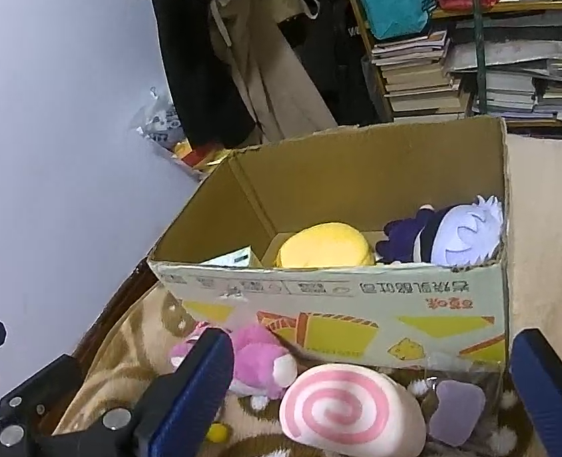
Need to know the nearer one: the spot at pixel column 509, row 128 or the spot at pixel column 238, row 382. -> The spot at pixel column 238, row 382.
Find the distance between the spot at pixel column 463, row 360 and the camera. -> 23.0 centimeters.
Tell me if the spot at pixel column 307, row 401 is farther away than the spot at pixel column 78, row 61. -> No.
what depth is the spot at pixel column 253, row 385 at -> 25.1 centimeters.
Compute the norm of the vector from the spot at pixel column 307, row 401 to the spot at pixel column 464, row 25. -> 95.6 centimeters.
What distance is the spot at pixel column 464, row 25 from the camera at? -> 84.3 centimeters.
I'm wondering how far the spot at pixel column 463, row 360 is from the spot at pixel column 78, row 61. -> 116.7 centimeters.
